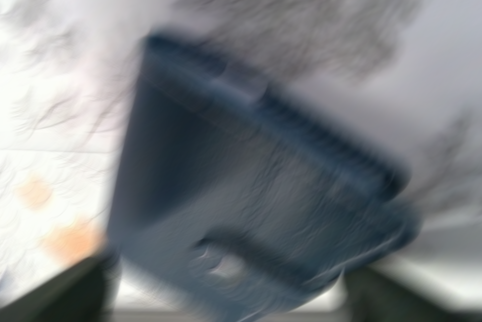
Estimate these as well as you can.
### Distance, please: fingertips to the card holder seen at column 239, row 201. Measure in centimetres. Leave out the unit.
3.5

